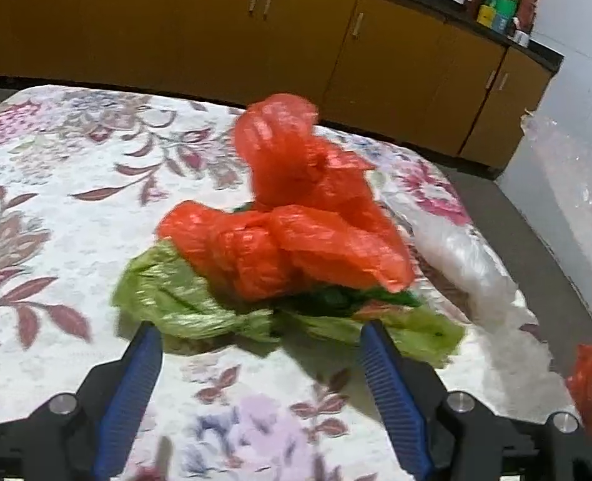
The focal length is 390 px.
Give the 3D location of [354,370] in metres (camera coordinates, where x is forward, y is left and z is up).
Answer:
(0.211, -0.034, -0.075)

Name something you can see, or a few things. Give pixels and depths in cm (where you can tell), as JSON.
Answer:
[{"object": "crumpled green bag", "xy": [203, 302], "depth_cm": 20.6}, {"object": "clear plastic bag", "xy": [458, 252]}]

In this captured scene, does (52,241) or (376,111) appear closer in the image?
(52,241)

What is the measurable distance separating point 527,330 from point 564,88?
6.359ft

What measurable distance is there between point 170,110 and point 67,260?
0.23 metres

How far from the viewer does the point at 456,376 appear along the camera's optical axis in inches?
8.91

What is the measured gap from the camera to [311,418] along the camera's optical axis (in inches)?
7.12

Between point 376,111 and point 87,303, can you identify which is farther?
point 376,111

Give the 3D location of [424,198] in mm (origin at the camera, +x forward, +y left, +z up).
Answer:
(402, -141, 45)

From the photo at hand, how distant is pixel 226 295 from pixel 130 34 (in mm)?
1515

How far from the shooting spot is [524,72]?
1.57m

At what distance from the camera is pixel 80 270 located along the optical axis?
20.3cm

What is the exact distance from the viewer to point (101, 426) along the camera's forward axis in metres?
0.07

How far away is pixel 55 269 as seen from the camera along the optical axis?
0.20 metres

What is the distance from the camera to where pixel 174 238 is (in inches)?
8.87

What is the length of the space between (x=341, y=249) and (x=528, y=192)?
6.771 ft

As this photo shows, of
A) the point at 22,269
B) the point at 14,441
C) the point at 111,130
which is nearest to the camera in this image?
the point at 14,441

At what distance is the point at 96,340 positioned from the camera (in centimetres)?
17.4
